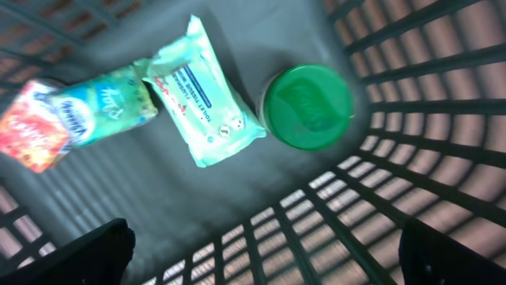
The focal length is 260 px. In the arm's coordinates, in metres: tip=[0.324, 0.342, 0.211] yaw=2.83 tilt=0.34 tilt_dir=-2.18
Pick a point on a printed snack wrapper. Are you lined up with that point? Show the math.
Printed snack wrapper: pixel (104, 106)
Where the gripper would land: (235, 153)
Gap right in the image ≈ -0.115 m
Gap up in the image ≈ 0.047 m
Image right, in the arm's axes = (cos(yaw), sin(yaw)) = (cos(2.83), sin(2.83)) = (-0.952, 0.307)
Image up, in the arm's axes = (-sin(yaw), cos(yaw)) = (-0.307, -0.952)
Move = gap right · image right + gap up · image up = -0.115 · (-0.952, 0.307) + 0.047 · (-0.307, -0.952) = (0.095, -0.080) m
Target = tip + move = (0.324, 0.342) + (0.095, -0.080) = (0.419, 0.262) m
Length of the move = √(0.095² + (-0.080)²) = 0.124 m
Lined up (within 0.02 m)? 0.124 ≥ 0.02, so no
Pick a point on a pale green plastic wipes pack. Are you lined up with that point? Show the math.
Pale green plastic wipes pack: pixel (217, 123)
Where the gripper would land: (235, 153)
Gap right in the image ≈ -0.019 m
Gap up in the image ≈ 0.033 m
Image right, in the arm's axes = (cos(yaw), sin(yaw)) = (cos(2.83), sin(2.83)) = (-0.952, 0.307)
Image up, in the arm's axes = (-sin(yaw), cos(yaw)) = (-0.307, -0.952)
Move = gap right · image right + gap up · image up = -0.019 · (-0.952, 0.307) + 0.033 · (-0.307, -0.952) = (0.008, -0.037) m
Target = tip + move = (0.324, 0.342) + (0.008, -0.037) = (0.332, 0.305) m
Length of the move = √(0.008² + (-0.037)²) = 0.038 m
Lined up (within 0.02 m)? 0.038 ≥ 0.02, so no
